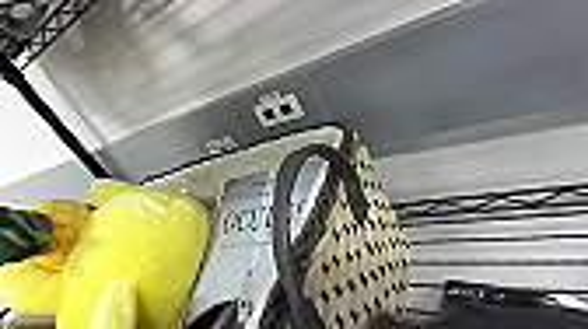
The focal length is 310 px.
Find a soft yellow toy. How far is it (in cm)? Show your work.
Pixel: (138, 253)
Opposite edges: (70, 252), (195, 273)
Size in the image = √((195 − 70)² + (273 − 252)²) = 127 px
Actual size ≈ 12.8 cm
Depth = focal length × actual size / size in the image = 310 × 12.8 / 127 = 31.2 cm
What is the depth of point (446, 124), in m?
0.341
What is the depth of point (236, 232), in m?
0.344
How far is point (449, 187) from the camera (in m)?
0.430
